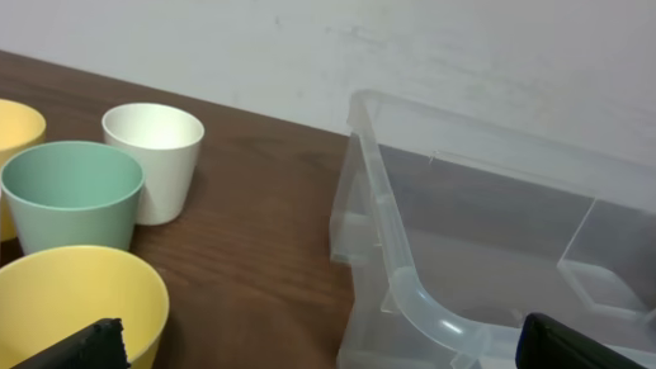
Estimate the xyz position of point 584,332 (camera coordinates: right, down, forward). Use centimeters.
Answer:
(22.8, 13.2, 37.0)

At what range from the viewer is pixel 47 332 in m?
0.20

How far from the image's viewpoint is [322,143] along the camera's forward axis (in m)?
0.57

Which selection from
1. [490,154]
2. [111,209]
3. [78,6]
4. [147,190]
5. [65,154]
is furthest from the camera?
[78,6]

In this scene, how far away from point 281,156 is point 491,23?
324mm

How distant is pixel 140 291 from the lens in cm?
19.8

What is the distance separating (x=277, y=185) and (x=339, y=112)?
0.20 metres

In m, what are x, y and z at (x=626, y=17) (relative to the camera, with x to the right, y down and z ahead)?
(0.380, -0.214, 0.539)

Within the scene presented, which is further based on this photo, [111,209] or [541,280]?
[541,280]

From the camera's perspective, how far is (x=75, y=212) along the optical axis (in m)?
0.22

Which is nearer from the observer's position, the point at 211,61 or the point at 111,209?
the point at 111,209

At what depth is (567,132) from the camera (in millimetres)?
614

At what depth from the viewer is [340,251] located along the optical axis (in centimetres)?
36.9

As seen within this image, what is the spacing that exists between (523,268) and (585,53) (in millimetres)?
323

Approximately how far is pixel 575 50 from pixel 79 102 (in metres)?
0.64

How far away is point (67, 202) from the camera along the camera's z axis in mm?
276

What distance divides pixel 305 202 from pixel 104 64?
37.3 centimetres

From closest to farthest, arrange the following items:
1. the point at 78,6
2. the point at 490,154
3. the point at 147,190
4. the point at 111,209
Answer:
the point at 111,209
the point at 147,190
the point at 490,154
the point at 78,6

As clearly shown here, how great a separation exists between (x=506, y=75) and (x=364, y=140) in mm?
383

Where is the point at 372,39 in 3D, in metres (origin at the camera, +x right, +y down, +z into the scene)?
(0.059, -0.193, 0.556)

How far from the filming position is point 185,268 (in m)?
0.31

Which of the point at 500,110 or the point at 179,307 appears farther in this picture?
the point at 500,110

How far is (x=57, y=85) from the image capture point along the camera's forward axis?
50.4cm
